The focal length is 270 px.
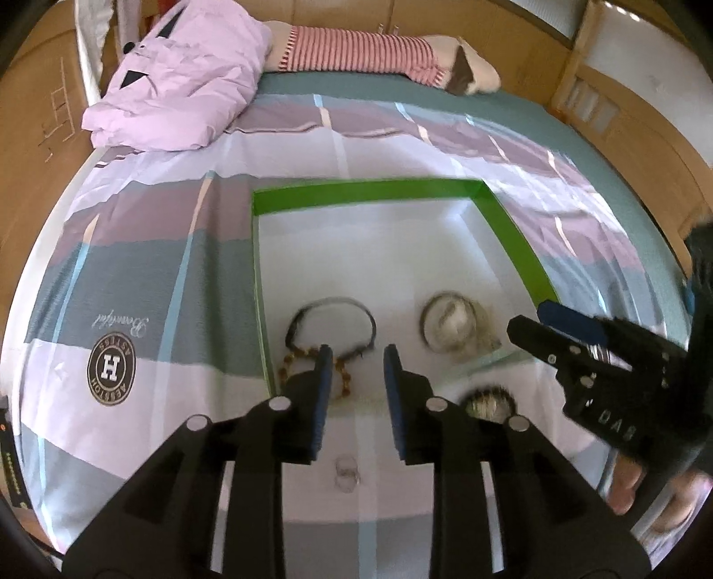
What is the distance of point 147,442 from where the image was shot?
165 mm

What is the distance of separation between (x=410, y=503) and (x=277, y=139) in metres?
0.54

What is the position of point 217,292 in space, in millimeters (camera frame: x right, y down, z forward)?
(-143, 9, 256)

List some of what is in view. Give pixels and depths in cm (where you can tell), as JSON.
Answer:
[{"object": "green-walled tray", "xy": [366, 190], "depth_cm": 28.1}, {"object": "bedspread", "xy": [147, 285], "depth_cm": 24.8}, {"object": "striped plush toy", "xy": [370, 49], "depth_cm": 65.9}, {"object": "dark band bracelet", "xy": [332, 322]}]

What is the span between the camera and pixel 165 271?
0.856ft

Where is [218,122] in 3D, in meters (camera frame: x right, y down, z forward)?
(-0.248, -0.290, 0.384)

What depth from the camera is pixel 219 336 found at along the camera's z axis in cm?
23.2

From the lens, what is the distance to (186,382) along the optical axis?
20.6 cm

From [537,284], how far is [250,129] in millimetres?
527

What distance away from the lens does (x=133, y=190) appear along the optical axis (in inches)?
12.35

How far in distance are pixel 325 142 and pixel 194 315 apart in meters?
0.35

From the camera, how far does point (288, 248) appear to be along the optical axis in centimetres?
29.6

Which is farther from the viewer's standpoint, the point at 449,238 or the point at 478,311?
the point at 449,238

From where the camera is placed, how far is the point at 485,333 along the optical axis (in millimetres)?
252

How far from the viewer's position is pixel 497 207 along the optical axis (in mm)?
290

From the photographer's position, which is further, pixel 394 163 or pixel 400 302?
pixel 394 163

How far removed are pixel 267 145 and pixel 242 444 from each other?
0.46 metres

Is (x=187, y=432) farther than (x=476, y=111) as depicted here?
No
